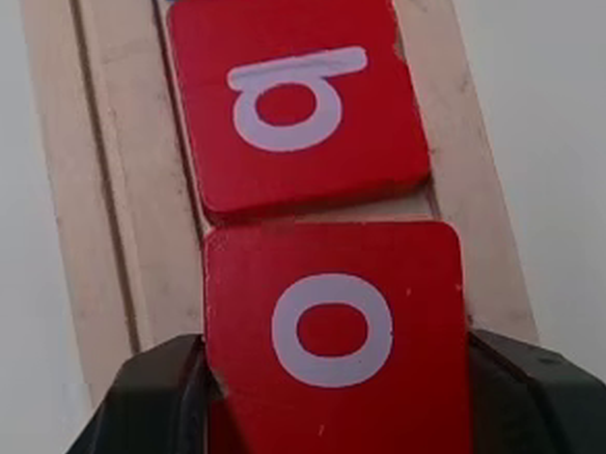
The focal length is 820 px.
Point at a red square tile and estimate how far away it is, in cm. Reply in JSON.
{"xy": [299, 112], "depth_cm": 11.9}
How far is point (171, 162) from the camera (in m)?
0.124
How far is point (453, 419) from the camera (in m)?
0.096
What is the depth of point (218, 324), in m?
0.098
